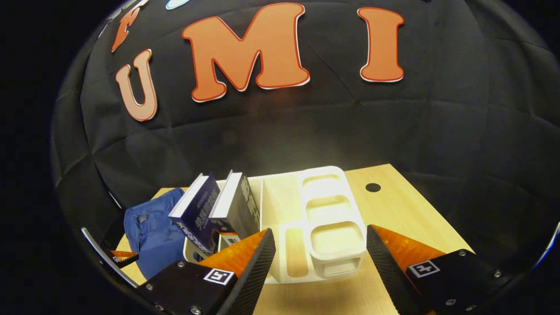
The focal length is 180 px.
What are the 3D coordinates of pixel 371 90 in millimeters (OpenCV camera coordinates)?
(279, -240, 472)

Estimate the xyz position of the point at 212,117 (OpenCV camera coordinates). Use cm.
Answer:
(-22.2, -14.0, 54.3)

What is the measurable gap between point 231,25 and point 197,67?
0.171 metres

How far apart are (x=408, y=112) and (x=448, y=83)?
0.820 feet

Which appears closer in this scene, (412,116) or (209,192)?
(209,192)

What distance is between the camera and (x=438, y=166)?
561 mm

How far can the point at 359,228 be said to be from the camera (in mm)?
268

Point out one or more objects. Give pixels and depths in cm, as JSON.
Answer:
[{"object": "light wooden table", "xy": [401, 209], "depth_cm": 43.4}, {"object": "cream rack", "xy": [311, 226], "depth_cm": 29.3}]

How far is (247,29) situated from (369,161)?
0.672m

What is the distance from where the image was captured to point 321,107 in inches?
20.41

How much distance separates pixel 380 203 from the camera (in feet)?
1.577

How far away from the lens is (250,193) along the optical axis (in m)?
0.384

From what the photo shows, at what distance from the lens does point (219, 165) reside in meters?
0.659

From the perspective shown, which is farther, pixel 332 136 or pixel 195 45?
pixel 332 136

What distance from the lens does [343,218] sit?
0.293m

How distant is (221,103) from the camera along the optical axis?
1.683 ft

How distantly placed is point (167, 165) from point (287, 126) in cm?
53.6
